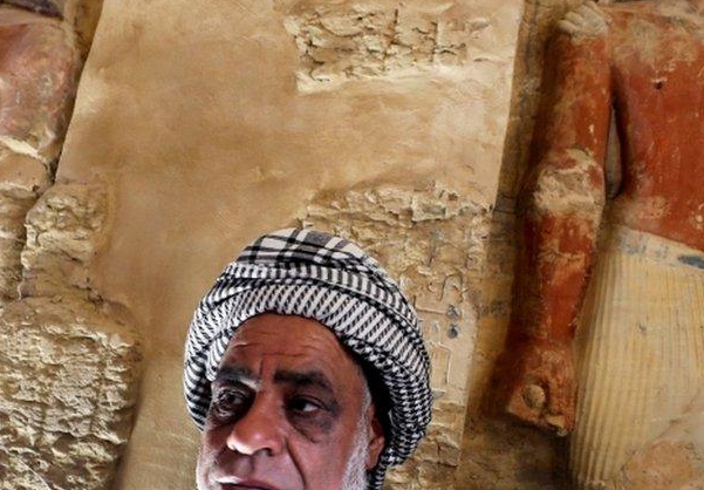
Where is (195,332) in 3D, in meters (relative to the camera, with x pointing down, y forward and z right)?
(0.15, 1.52, -0.27)

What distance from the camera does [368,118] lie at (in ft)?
6.90

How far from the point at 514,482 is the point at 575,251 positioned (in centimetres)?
61

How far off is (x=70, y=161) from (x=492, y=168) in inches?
42.5

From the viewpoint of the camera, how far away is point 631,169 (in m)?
2.28

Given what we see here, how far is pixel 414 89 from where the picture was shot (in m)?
2.10

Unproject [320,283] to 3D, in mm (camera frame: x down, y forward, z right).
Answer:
(59, 1368, -50)

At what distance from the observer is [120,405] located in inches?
78.4

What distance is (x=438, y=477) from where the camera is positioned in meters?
1.87

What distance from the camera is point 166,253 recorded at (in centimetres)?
213

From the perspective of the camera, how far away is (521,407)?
2142 mm

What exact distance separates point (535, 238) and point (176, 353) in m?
0.93

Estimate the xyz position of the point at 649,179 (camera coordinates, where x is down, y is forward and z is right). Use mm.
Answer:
(-164, 2253, 750)

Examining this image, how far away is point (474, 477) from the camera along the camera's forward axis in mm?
2288

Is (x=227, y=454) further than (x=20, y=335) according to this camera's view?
No

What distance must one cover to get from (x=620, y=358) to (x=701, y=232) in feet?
1.21

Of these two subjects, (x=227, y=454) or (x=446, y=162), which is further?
(x=446, y=162)

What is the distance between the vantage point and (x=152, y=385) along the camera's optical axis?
2043mm

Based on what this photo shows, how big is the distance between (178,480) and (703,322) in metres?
1.30

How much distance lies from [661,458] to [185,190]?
4.27ft
